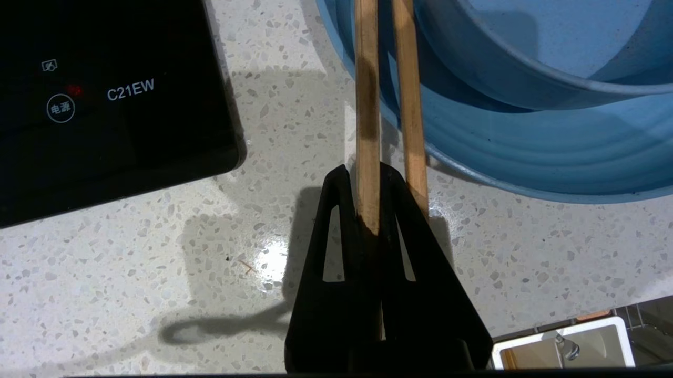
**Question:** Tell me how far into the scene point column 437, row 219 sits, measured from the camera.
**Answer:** Estimated at 16.0 centimeters.

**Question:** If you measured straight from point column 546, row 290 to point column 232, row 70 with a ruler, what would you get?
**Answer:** Close to 18.1 centimeters.

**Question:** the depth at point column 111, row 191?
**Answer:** The depth is 15.9 centimeters.

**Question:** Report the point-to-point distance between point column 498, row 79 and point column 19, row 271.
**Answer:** Looks like 23.6 centimeters.

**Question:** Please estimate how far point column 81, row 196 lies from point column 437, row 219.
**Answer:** About 16.8 centimeters apart.

